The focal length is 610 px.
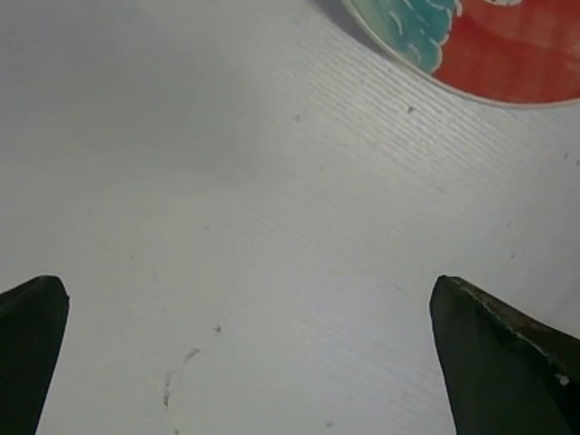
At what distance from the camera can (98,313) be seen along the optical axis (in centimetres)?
31.7

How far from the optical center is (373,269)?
12.70 inches

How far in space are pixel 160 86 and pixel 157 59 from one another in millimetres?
12

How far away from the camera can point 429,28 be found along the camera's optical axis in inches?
9.75

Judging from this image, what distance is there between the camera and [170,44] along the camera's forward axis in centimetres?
27.3

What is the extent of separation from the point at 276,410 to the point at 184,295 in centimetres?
9.0

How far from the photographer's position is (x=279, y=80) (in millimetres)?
283

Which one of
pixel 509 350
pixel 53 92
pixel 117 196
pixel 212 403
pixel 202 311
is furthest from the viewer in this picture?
pixel 212 403

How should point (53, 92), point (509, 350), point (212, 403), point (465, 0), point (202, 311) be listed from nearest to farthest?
1. point (509, 350)
2. point (465, 0)
3. point (53, 92)
4. point (202, 311)
5. point (212, 403)

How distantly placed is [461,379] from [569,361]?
0.040m

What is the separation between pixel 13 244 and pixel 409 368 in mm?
224

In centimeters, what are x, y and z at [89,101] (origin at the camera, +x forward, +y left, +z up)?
(27.8, 9.3, 5.4)

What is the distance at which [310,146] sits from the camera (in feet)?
0.972

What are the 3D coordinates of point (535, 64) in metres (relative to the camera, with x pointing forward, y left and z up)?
(0.257, -0.103, 0.064)

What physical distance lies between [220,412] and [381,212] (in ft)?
0.484

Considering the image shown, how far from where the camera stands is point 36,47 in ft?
0.878

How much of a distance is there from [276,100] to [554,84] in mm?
121

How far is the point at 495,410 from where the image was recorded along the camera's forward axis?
0.358ft

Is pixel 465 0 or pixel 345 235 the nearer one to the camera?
pixel 465 0

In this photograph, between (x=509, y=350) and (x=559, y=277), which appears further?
(x=559, y=277)

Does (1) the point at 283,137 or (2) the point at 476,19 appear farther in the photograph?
(1) the point at 283,137

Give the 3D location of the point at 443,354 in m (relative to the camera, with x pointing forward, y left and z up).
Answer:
(0.142, -0.036, -0.032)

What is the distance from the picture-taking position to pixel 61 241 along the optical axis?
301 mm
